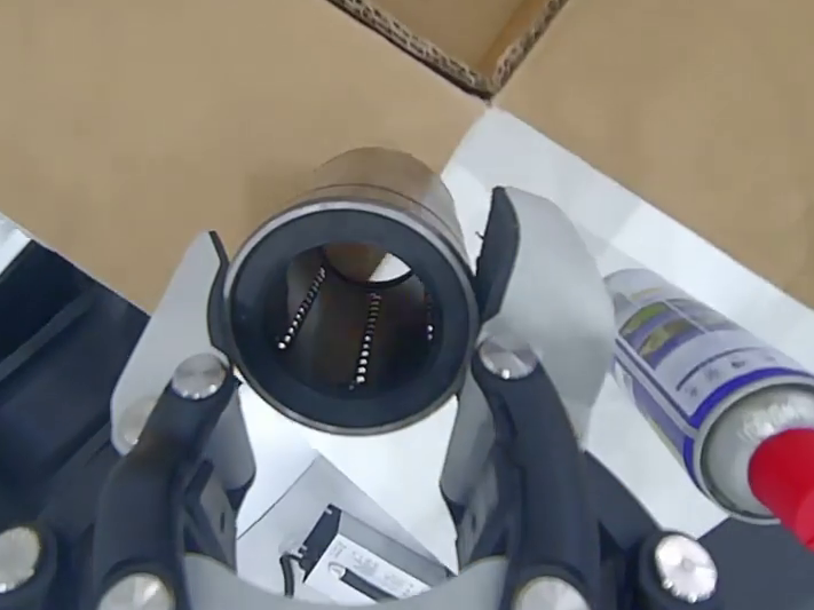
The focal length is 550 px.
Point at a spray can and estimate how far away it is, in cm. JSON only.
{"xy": [682, 371], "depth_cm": 24.1}
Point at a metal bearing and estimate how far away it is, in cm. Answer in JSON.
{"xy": [385, 192], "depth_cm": 10.5}
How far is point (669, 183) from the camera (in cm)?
16.1
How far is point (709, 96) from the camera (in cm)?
15.7
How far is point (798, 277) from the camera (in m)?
0.151
